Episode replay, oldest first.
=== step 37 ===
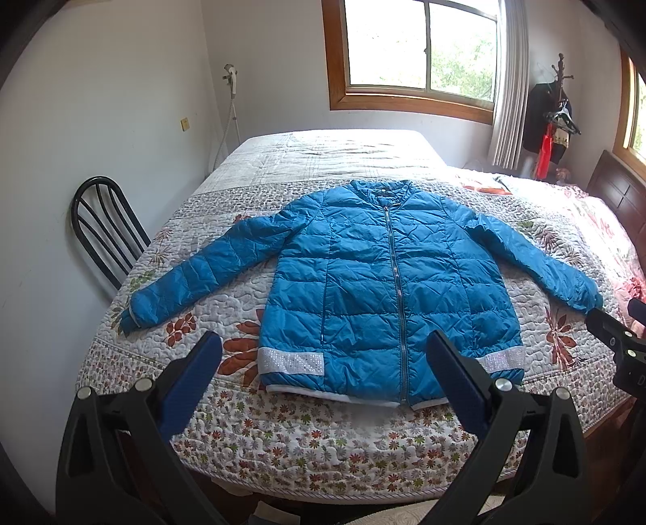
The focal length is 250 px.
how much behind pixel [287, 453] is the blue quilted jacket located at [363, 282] 16.2cm
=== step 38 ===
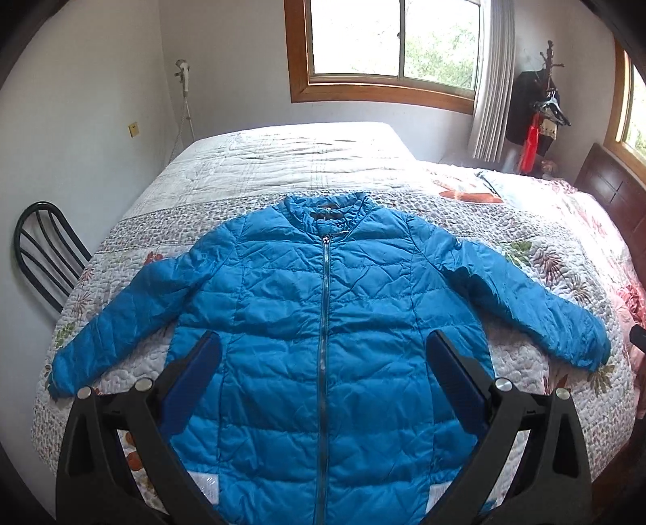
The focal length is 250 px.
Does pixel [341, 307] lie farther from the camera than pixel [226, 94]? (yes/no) no
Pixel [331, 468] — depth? 20.0cm
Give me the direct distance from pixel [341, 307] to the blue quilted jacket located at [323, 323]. 3.6cm
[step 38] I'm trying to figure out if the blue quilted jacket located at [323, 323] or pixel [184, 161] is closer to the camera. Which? the blue quilted jacket located at [323, 323]
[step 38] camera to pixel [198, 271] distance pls 37.1cm
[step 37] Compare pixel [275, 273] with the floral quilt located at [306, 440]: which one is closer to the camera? the floral quilt located at [306, 440]
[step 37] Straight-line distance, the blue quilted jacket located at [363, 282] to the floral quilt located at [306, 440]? 27.0cm
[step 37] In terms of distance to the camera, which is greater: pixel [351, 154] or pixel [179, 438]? pixel [351, 154]
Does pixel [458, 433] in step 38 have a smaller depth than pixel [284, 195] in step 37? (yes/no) yes
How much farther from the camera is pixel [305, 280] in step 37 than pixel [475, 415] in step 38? 37.5cm
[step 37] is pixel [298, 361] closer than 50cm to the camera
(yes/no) yes
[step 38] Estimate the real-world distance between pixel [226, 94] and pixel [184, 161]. 99.2cm
